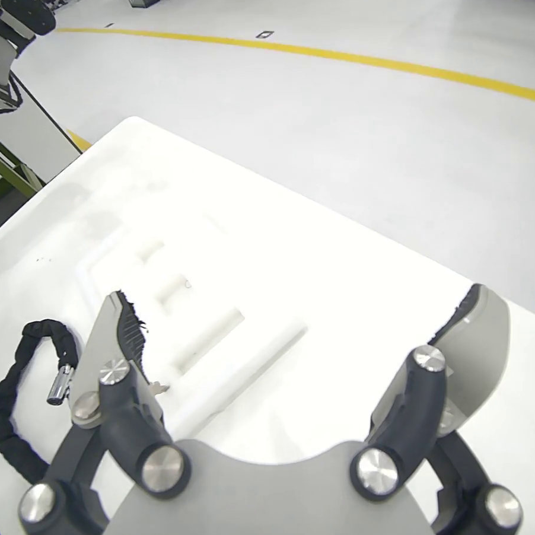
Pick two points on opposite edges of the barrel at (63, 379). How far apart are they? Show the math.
True size ≈ 5.0 cm
Opposite edges: (53, 404), (70, 365)
Size in pixels = √((70 − 53)² + (404 − 365)²) = 43 px
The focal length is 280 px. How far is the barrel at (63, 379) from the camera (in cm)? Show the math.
Distance from the camera = focal length × true size / size in pixels = 280 × 5.0 / 43 = 32.6 cm
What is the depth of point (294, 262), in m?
0.38
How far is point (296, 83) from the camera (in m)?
1.69
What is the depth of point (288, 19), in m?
2.19
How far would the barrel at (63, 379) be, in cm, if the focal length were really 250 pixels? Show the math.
Distance from the camera = focal length × true size / size in pixels = 250 × 5.0 / 43 = 29.1 cm
